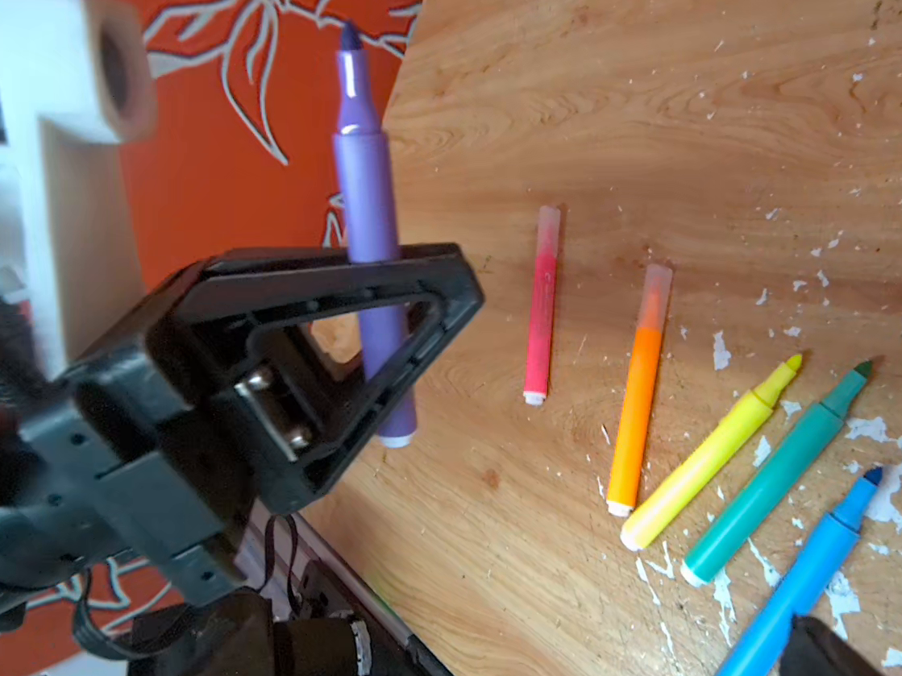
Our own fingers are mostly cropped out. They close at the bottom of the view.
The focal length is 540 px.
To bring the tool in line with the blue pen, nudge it right.
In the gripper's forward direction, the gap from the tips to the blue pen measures 9.7 centimeters.
